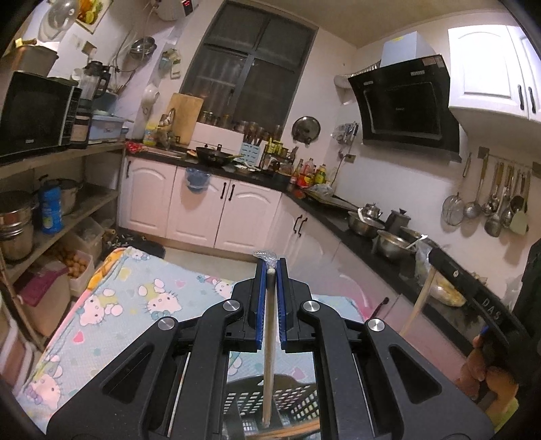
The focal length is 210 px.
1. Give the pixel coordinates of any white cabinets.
[203, 206]
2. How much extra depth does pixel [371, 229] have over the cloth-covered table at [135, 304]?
roughly 0.46 metres
